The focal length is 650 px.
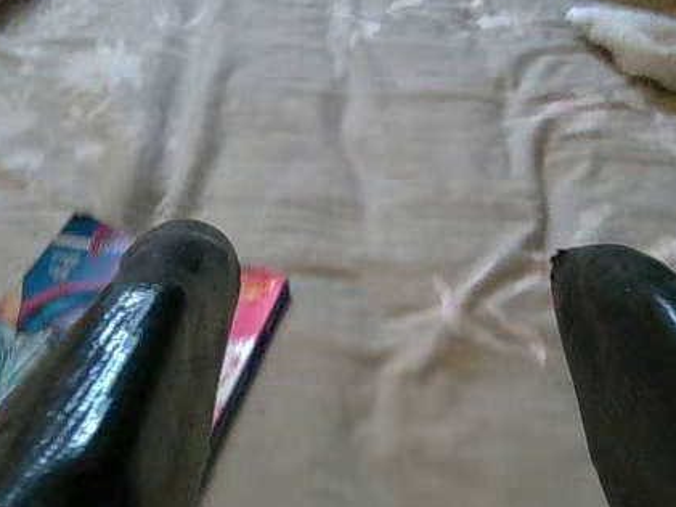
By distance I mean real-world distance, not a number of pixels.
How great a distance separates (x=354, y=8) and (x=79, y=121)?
0.955 feet

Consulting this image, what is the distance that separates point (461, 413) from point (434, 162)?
0.212 metres

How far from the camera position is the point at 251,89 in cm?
53.8

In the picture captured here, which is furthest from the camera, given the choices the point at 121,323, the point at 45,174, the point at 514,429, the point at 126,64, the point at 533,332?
the point at 126,64

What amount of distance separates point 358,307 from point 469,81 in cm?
27.4

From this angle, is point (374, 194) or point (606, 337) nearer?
point (606, 337)

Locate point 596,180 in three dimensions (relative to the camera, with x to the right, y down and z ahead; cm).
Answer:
(19.5, -5.5, 47.7)

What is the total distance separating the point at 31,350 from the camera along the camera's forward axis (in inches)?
13.62

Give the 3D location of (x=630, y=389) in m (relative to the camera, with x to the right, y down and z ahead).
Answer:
(0.035, 0.016, 0.076)

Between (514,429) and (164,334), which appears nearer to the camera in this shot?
(164,334)

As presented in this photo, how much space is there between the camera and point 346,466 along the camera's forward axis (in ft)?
1.040

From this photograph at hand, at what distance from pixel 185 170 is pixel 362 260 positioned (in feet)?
0.491

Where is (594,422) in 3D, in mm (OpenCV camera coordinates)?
(36, 24, 88)

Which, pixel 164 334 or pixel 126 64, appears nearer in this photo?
pixel 164 334

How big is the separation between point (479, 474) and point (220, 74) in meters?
0.390

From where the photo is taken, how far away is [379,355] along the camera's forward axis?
0.363 m

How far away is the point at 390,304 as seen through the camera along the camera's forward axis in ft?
1.277

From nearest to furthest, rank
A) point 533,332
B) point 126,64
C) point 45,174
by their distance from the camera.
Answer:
point 533,332, point 45,174, point 126,64

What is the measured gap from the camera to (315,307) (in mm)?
385

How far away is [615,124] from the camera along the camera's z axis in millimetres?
524

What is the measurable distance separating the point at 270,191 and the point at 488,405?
0.212 meters

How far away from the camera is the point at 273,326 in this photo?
37.3 centimetres

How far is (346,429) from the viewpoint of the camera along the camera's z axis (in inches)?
13.03
